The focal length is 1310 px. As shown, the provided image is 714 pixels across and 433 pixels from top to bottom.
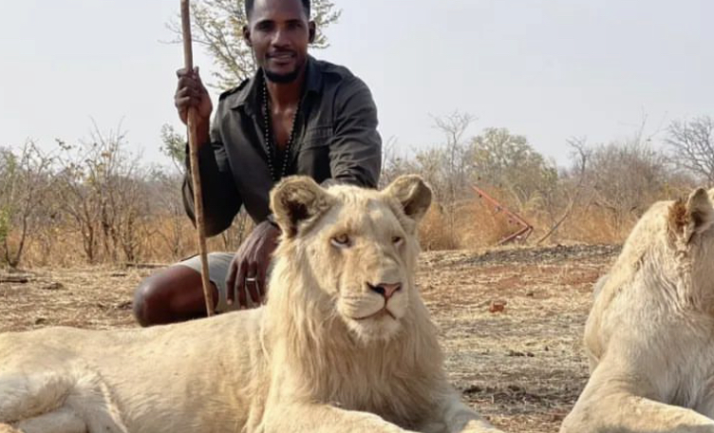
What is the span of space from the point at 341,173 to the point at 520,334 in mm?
4540

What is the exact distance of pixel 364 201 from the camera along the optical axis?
462 centimetres

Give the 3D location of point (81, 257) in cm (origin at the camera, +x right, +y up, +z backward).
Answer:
(-388, -58, -1834)

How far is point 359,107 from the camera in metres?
6.08

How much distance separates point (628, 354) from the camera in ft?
16.8

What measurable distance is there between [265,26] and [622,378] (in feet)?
8.04

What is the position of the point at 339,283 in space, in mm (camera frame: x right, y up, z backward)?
(-60, -230, -4495)

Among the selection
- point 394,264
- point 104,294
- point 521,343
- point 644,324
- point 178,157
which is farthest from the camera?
point 178,157

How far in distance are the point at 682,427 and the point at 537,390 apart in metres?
1.95

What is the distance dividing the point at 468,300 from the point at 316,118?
7252mm

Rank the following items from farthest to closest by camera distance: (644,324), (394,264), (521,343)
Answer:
(521,343) > (644,324) > (394,264)

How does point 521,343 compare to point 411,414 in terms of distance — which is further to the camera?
point 521,343

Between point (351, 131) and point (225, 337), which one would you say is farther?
point (351, 131)

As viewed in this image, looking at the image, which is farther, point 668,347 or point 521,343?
point 521,343

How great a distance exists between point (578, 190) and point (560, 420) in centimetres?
2079

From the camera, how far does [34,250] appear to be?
18.4 meters

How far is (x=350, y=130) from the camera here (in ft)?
19.8

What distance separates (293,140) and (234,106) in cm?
42

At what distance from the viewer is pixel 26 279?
574 inches

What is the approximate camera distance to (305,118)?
6219 millimetres

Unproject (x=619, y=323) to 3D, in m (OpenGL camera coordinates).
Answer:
(1.06, -0.43, -5.27)

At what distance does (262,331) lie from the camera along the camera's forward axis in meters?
4.96

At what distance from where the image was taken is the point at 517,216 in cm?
2209
